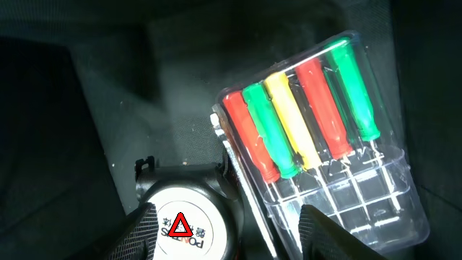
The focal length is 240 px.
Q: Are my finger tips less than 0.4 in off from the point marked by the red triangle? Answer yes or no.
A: no
